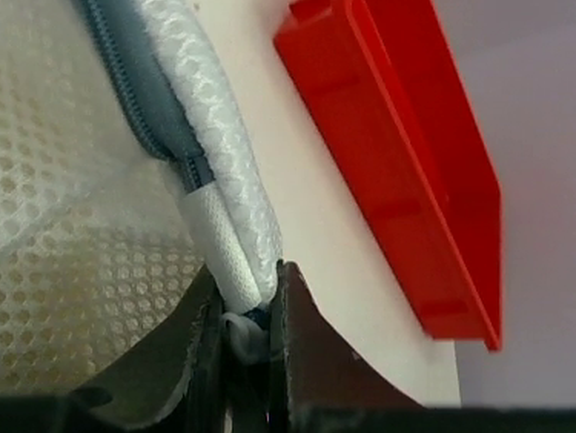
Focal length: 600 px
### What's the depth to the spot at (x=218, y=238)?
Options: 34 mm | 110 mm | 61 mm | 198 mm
110 mm

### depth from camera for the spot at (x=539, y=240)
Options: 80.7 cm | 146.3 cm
80.7 cm

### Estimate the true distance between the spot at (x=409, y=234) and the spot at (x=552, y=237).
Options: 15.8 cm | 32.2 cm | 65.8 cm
32.2 cm

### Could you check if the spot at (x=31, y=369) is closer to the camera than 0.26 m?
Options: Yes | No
Yes

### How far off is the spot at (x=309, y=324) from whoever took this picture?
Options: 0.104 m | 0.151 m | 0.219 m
0.104 m

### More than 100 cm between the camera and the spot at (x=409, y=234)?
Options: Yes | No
No

